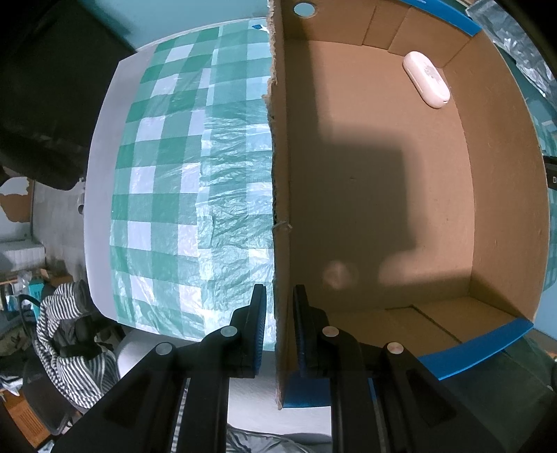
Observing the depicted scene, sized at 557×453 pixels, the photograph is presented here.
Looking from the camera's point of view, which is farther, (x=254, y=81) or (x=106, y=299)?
(x=106, y=299)

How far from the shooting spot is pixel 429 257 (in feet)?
0.554

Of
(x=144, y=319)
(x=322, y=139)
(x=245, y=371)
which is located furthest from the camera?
(x=144, y=319)

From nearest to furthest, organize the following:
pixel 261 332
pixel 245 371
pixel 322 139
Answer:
pixel 245 371
pixel 261 332
pixel 322 139

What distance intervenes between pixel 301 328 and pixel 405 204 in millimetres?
152

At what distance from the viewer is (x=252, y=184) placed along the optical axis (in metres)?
0.177

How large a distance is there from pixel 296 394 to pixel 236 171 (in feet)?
0.553

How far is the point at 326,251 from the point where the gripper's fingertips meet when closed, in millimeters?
64

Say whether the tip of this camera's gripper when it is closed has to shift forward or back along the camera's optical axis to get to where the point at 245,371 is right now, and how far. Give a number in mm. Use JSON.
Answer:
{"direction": "back", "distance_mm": 65}

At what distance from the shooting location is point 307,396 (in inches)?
3.12

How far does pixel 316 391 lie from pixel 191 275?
14.8 centimetres

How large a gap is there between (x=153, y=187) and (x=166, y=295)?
4.28 inches

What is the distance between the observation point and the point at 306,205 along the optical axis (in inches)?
6.83

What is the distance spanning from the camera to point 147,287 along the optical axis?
19.0 centimetres

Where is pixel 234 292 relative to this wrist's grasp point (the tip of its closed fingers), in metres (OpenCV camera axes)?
(-0.037, 0.017, 0.053)

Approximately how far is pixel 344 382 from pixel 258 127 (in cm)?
19.0

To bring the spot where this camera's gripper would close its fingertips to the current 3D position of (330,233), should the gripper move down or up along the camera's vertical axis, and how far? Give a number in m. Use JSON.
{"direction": "up", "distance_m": 0.035}

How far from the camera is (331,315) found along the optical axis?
17.3cm

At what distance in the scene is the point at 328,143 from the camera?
0.169 metres

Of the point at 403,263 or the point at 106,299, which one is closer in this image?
the point at 403,263

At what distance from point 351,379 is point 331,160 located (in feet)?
0.531

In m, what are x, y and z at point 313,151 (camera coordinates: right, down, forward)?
(0.031, -0.071, 0.171)

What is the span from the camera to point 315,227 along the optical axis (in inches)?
6.86

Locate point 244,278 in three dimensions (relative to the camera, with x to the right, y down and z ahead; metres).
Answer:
(-0.028, 0.038, 0.182)

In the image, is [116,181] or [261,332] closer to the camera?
[261,332]

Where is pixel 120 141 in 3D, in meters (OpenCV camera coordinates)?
(-0.184, -0.110, 0.183)

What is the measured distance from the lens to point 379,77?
0.527 feet
